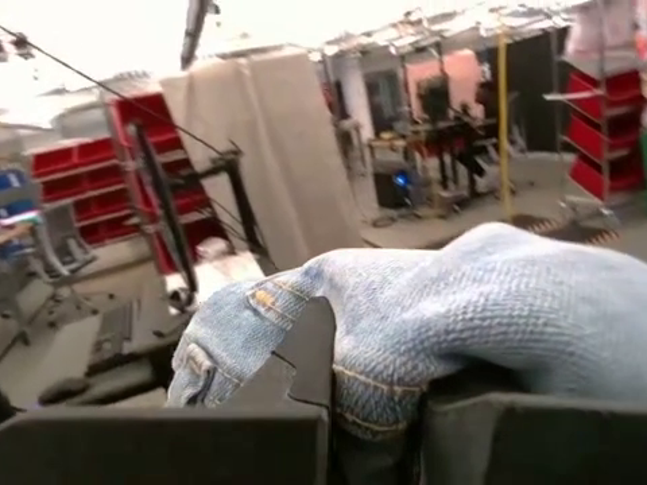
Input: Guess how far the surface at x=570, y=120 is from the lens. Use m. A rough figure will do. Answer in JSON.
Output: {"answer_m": 4.1}
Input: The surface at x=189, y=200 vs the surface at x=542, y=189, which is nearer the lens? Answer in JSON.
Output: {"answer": "surface at x=189, y=200"}
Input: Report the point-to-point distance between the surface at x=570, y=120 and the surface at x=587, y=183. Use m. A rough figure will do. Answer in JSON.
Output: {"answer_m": 0.6}
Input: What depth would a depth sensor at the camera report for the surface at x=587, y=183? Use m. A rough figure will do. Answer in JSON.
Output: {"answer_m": 4.1}
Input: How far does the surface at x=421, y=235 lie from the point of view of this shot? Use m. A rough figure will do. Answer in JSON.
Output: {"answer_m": 4.8}
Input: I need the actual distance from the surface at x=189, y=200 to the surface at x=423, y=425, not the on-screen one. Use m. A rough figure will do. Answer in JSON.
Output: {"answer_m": 2.5}
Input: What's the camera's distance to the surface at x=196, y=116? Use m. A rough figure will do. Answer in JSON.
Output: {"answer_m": 2.2}
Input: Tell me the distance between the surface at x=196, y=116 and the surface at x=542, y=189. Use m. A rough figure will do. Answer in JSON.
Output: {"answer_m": 4.3}
